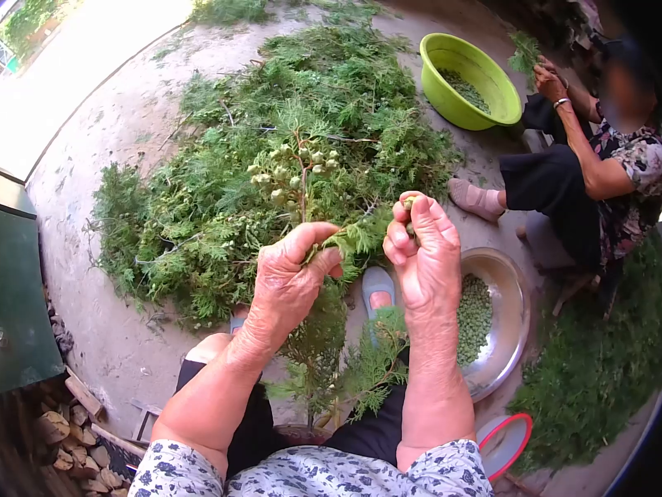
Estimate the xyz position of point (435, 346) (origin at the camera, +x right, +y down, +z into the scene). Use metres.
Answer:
(0.107, 0.098, 0.227)

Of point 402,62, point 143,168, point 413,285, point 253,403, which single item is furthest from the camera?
point 402,62

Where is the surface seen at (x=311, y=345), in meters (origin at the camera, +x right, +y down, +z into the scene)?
(-0.032, 0.169, 0.423)

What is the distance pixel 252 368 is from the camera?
22.1 centimetres

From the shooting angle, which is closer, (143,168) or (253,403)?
(253,403)

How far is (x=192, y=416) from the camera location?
194 mm

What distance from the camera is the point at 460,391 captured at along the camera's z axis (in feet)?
0.726

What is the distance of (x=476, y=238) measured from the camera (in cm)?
78.7

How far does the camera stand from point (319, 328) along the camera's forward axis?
43.3cm

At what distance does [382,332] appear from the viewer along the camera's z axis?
358mm

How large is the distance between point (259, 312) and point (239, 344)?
4.4cm

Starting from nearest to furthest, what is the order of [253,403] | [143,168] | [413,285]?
[413,285] → [253,403] → [143,168]

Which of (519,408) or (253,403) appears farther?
(519,408)

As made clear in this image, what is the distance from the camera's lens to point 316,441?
39.7 centimetres

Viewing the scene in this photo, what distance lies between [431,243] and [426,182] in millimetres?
597

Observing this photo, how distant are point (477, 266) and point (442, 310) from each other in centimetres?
63.8

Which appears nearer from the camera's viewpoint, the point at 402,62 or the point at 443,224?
the point at 443,224

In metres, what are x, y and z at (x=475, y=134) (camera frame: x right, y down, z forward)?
(0.600, -0.455, 0.838)

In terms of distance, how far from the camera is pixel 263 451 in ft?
1.177

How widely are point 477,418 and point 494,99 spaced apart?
1316 mm

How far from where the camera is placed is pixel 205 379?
215mm

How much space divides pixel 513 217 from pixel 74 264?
181.3 centimetres

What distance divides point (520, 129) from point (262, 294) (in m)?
1.207
